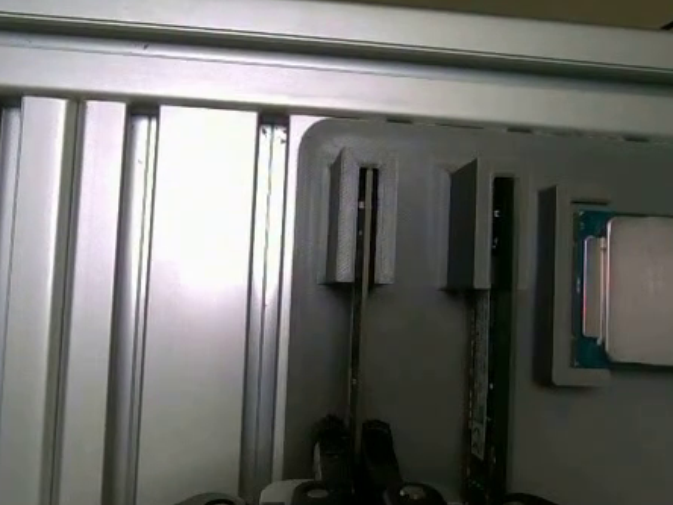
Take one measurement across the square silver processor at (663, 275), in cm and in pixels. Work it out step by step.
True size ≈ 4.2 cm
Edge pixels: (661, 364), (665, 217)
Apparent size = sqrt((665 - 661)^2 + (364 - 217)^2) = 147 px
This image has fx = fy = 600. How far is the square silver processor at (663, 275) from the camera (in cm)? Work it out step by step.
Distance = focal length * true size / apparent size = 600 * 4.2 / 147 = 17.1 cm
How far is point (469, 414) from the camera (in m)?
0.171
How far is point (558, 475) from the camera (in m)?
0.175
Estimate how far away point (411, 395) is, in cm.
17.2
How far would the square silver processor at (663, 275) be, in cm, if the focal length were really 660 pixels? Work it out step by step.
Distance = focal length * true size / apparent size = 660 * 4.2 / 147 = 18.9 cm
